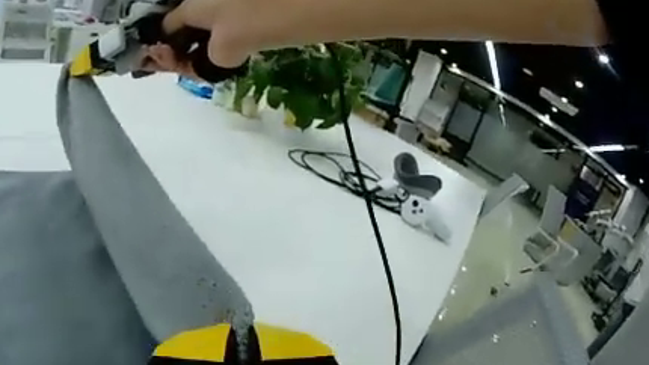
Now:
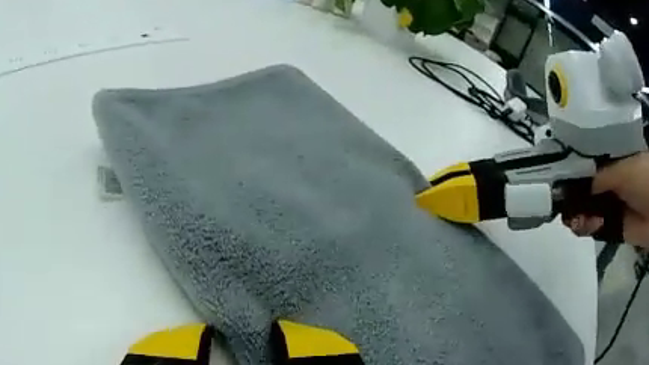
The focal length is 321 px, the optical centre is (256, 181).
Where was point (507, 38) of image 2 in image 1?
[459, 123]
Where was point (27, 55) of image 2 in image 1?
[2, 129]
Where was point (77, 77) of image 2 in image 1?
[30, 151]
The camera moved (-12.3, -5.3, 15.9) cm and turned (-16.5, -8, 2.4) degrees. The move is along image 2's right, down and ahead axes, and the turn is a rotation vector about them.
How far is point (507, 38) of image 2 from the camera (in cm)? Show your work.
Same point in image 1: (459, 123)
Lens distortion: too large to triangulate
Estimated depth ≈ 427.4 cm
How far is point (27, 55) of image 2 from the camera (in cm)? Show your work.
Same point in image 1: (2, 129)
Lens distortion: too large to triangulate
Estimated depth ≈ 27.1 cm
